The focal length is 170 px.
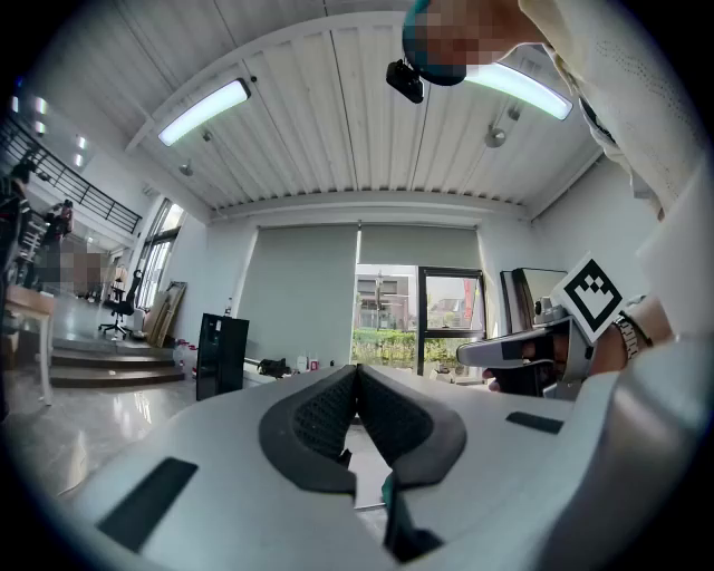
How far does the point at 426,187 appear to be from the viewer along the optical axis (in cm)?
207.1

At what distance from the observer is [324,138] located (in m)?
1.489

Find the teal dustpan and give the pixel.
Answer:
[386,489]

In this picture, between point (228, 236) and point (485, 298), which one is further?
point (228, 236)

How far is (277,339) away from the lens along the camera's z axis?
2113 millimetres

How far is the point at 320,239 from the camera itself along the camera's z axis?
8.002 feet

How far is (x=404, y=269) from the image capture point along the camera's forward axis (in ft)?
7.461

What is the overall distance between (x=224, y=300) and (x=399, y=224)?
2.863 metres

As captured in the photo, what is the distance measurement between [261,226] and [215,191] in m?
1.017

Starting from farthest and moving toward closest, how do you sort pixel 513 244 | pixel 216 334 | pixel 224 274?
pixel 224 274, pixel 513 244, pixel 216 334

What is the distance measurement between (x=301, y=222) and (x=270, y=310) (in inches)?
55.70

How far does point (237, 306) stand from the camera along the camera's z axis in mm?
2253

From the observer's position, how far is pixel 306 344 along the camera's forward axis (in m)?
2.070

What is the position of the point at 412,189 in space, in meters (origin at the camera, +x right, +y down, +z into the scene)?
(0.761, -1.330, 2.131)

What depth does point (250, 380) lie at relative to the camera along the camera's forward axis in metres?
1.795

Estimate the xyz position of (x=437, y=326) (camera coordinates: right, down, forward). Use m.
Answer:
(1.062, 0.571, 2.087)

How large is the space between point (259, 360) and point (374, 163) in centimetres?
301.9

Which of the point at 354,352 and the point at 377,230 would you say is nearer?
the point at 354,352
